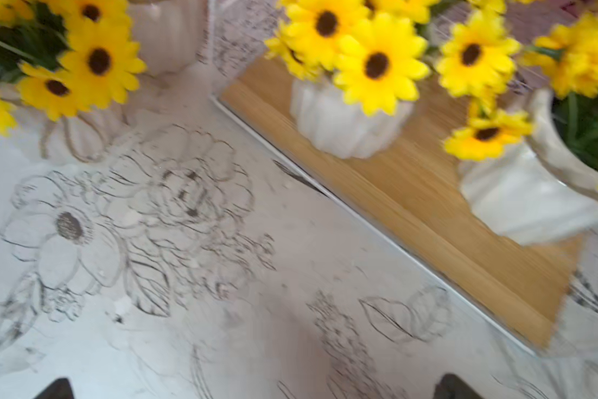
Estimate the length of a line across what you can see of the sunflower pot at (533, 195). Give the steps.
Physical size ~ 7.5 cm
Edge pixels: (475, 215), (572, 153)
Size in the image = sqrt((572 - 475)**2 + (215 - 153)**2) = 115 px
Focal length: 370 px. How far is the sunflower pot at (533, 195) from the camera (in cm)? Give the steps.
Depth = focal length * physical size / size in the image = 370 * 7.5 / 115 = 24.1 cm
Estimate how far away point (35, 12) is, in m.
0.198
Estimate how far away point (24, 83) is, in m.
0.191
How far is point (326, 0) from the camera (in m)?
0.176
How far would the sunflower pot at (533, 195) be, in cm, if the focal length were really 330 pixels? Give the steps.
Depth = focal length * physical size / size in the image = 330 * 7.5 / 115 = 21.5 cm
